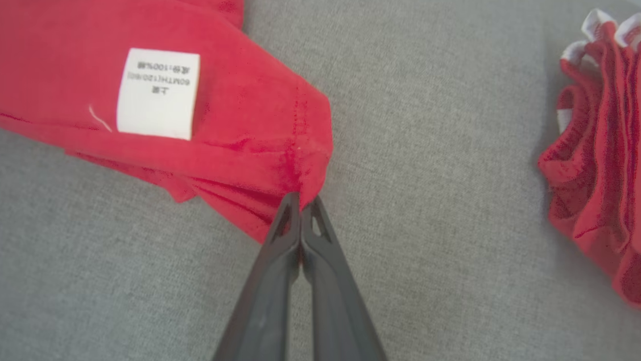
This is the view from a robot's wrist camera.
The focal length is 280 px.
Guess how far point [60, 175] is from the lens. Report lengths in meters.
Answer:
0.132 m
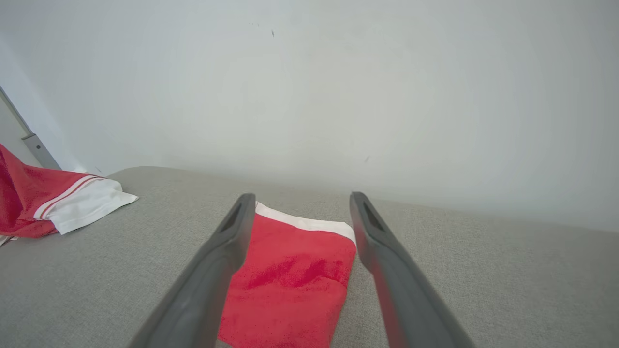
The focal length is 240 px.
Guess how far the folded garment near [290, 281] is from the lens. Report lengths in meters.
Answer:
0.236 m
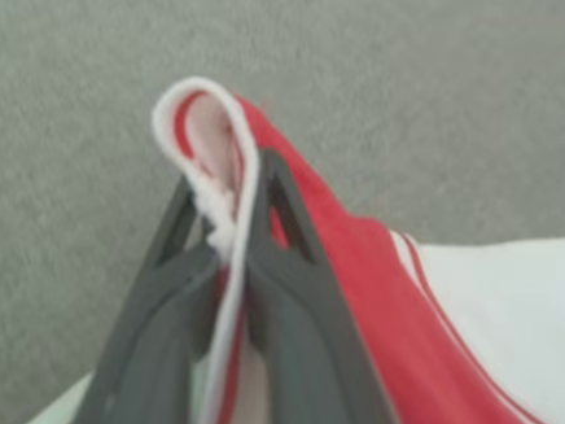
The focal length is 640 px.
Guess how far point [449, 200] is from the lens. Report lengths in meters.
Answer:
0.177 m
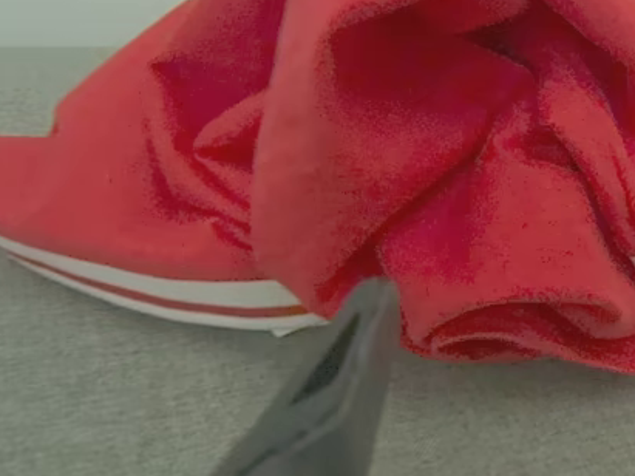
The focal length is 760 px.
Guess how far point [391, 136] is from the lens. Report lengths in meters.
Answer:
0.160 m
